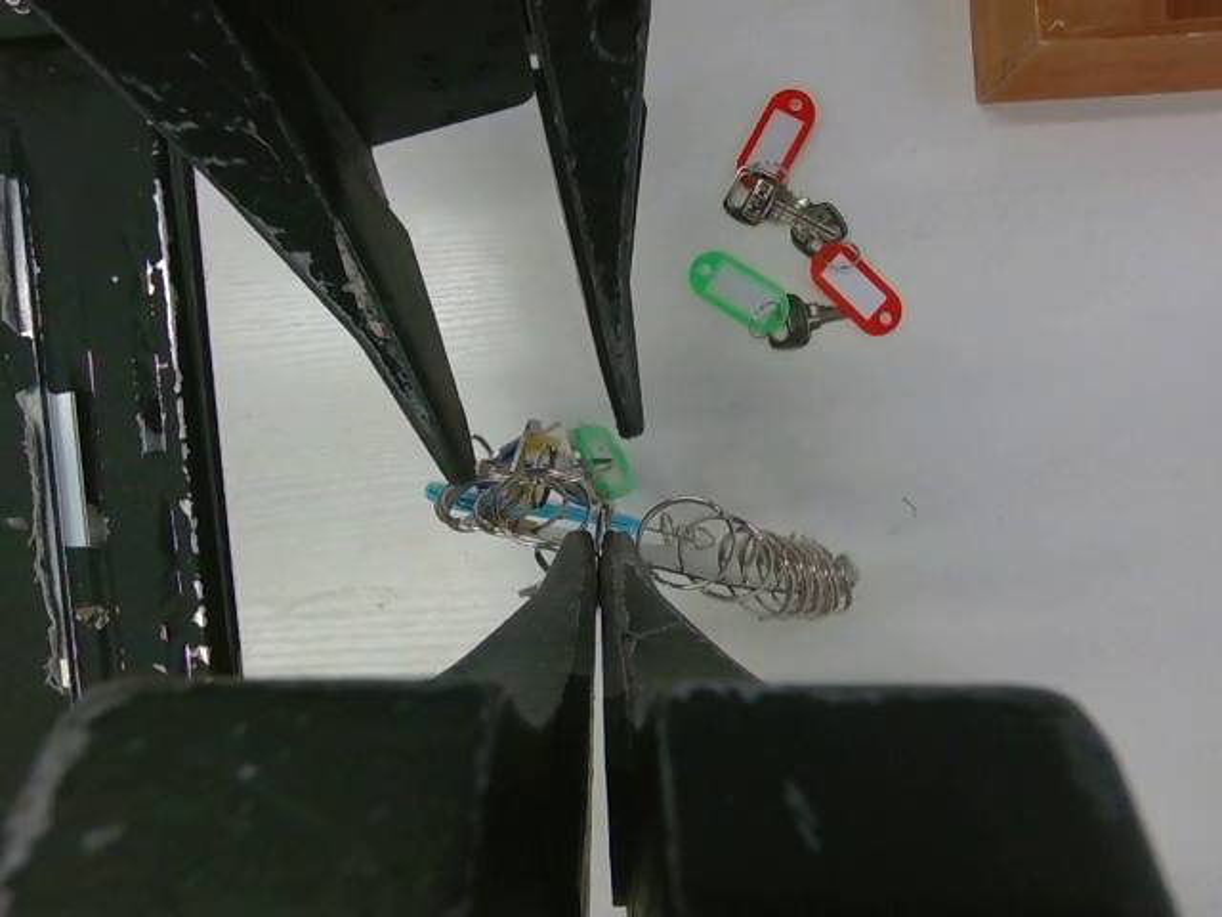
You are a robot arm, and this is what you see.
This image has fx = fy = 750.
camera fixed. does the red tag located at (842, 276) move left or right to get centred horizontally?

Left.

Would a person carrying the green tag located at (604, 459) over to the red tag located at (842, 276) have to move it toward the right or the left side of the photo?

Right.

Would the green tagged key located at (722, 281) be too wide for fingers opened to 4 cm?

No.

